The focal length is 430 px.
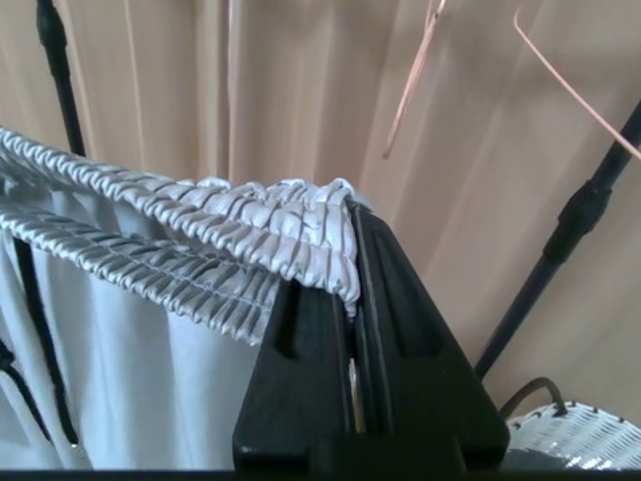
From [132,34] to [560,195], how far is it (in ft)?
2.669

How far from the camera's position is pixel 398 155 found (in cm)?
79.6

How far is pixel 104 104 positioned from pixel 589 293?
3.450 ft

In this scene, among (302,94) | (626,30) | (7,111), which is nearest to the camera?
(626,30)

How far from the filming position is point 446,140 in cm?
75.7

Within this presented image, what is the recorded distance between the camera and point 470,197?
0.812 m

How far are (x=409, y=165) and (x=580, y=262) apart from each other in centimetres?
37.6

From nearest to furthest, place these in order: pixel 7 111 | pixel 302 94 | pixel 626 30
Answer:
pixel 626 30 → pixel 302 94 → pixel 7 111

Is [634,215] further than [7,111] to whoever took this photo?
No

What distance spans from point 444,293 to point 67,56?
928mm

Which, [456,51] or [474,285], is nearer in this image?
[456,51]

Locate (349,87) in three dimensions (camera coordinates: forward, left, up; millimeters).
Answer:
(741, -48, 261)

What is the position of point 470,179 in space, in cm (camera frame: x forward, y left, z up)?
(79.0, -27.1, 11.0)

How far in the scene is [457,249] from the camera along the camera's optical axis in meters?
0.895

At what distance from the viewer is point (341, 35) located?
69.1 centimetres

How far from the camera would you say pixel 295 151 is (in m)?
0.849

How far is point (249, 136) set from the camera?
0.852m

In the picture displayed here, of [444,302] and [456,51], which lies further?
[444,302]

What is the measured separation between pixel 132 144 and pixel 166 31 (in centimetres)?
28.5

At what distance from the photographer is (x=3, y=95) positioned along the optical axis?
0.969 metres

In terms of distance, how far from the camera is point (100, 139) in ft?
3.119

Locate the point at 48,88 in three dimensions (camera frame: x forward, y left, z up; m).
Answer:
(0.926, 0.596, 0.332)

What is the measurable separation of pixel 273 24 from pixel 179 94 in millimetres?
241
